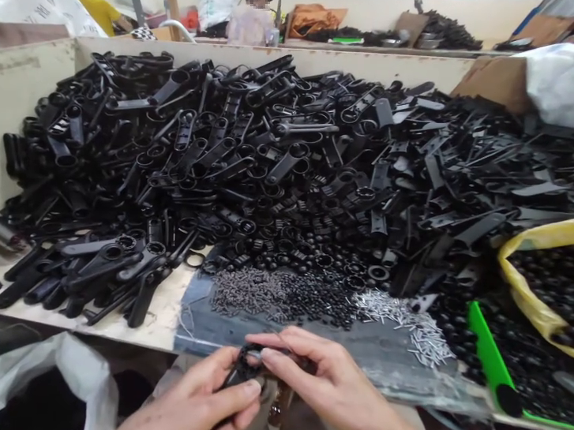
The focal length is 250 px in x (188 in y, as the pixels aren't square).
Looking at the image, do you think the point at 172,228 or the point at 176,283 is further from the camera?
the point at 172,228

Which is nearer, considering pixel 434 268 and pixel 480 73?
pixel 434 268

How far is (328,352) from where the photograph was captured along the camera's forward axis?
255 millimetres

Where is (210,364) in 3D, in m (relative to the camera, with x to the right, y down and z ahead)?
(-0.075, 0.192, 0.232)

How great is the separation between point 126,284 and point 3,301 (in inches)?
6.65

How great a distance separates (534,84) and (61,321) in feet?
2.864

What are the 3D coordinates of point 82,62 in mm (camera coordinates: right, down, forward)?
(-417, -419, 427)

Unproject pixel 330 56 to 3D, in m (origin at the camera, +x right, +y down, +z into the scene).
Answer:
(0.072, -0.378, 0.472)

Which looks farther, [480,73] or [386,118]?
[480,73]

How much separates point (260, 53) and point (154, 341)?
2.126ft

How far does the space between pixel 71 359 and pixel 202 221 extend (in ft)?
1.291

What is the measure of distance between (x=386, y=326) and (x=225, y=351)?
0.737 ft

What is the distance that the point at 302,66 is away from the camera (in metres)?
0.477

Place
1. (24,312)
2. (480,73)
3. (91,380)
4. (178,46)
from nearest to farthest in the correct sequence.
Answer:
1. (24,312)
2. (91,380)
3. (178,46)
4. (480,73)

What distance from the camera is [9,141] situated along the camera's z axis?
32.1 centimetres

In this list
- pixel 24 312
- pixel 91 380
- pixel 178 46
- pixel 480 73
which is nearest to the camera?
pixel 24 312

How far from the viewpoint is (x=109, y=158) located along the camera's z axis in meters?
0.387

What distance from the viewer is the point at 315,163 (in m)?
0.447

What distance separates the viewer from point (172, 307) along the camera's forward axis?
0.322 m

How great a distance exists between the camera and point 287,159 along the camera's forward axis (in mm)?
387

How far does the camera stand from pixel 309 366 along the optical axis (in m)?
0.270

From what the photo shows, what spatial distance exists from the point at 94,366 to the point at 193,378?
312 millimetres

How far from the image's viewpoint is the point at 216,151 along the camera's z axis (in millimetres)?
364
